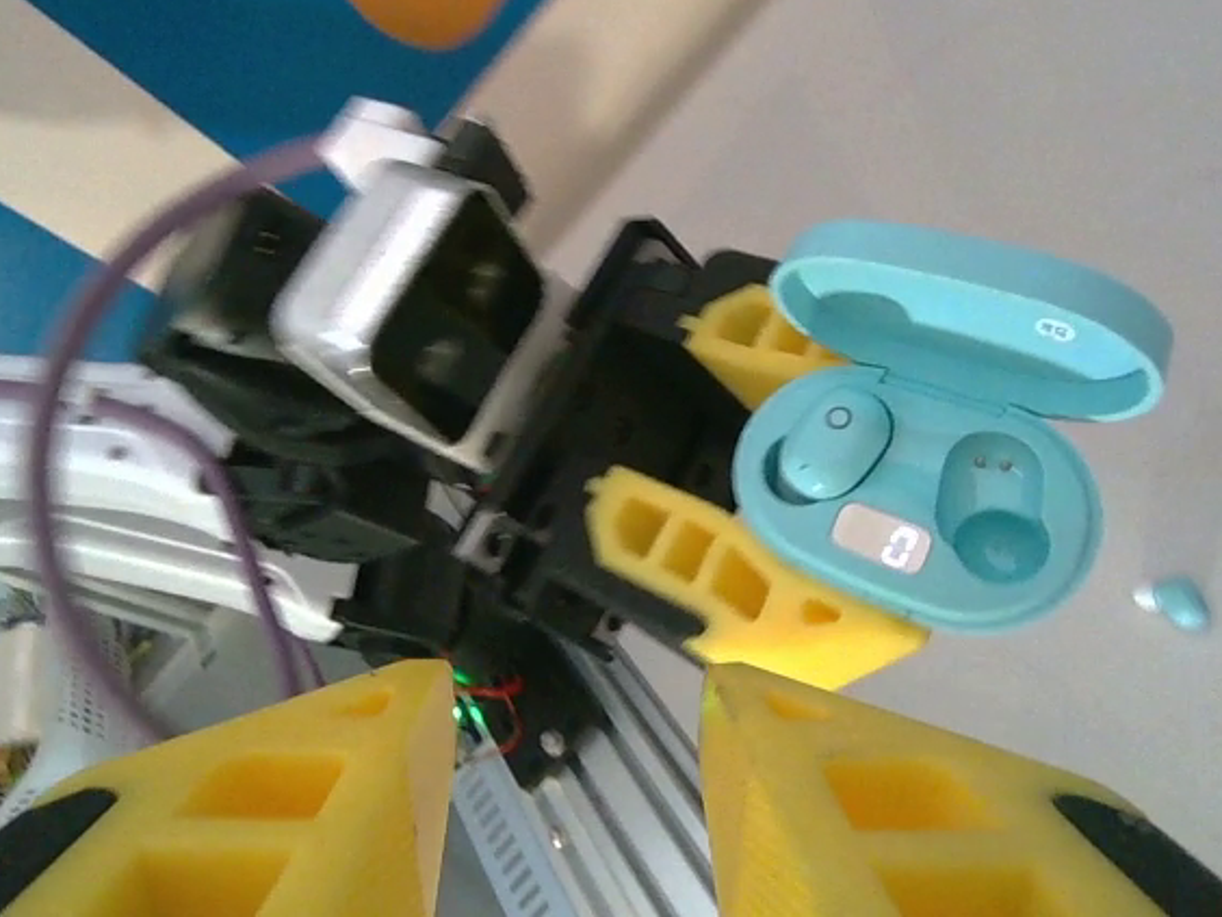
To push the lid off the nearer of the photo's left and right edges, which side of it do I poke, right or left?
=> left
With 12 o'clock as straight ahead, which is closer to the direction of the lid for a viewer at the camera looking where it looks: 9 o'clock or 3 o'clock?
=> 3 o'clock
